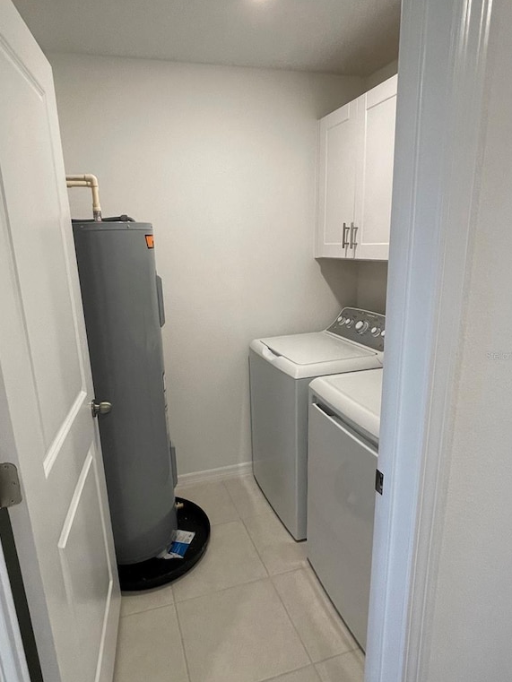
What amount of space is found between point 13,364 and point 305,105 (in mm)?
2198

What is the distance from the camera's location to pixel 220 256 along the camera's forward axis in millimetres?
2336

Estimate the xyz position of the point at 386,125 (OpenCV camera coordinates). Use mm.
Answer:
(546, -908, 1786)

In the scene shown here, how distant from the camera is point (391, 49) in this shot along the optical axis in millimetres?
2026

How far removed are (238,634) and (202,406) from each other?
1204 millimetres

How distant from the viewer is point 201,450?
8.32 feet

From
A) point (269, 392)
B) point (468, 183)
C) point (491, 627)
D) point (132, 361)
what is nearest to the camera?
point (468, 183)

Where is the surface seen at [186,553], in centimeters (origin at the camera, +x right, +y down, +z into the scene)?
(-34, 102, 193)

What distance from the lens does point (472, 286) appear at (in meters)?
0.77

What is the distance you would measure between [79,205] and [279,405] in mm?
1417

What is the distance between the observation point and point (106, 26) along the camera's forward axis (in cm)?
169

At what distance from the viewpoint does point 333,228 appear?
229cm

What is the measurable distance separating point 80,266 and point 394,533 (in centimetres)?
134

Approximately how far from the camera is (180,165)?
2.17m

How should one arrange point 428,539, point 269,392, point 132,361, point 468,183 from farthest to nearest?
1. point 269,392
2. point 132,361
3. point 428,539
4. point 468,183

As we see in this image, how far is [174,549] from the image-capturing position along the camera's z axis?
1951 mm

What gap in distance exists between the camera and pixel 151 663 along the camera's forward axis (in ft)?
4.78

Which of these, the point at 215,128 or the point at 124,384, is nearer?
the point at 124,384

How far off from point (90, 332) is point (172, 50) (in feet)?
4.51

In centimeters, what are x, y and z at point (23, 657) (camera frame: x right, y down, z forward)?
(-43, 59, 73)

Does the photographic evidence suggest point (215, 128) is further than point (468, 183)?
Yes

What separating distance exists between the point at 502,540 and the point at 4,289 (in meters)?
1.19

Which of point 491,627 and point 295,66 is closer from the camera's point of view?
point 491,627
